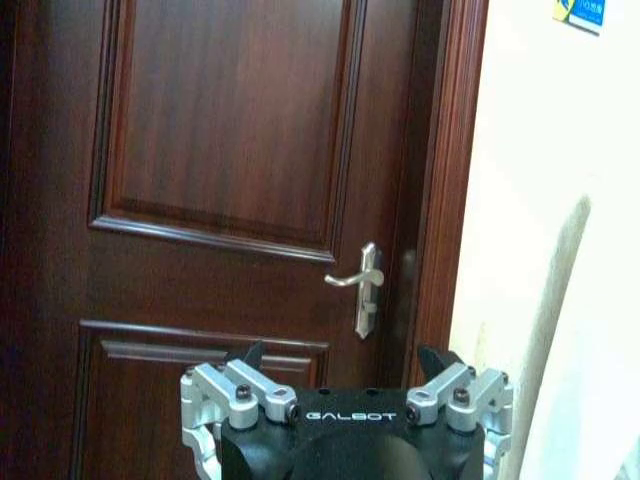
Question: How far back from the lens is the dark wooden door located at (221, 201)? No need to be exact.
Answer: Approx. 59 centimeters.

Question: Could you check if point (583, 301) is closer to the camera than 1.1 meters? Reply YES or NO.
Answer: YES.

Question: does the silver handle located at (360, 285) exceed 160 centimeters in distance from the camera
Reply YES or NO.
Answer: NO.

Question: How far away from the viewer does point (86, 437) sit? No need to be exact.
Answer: Approx. 56 centimeters.

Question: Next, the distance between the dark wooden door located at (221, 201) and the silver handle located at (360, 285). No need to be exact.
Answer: Approx. 29 centimeters.

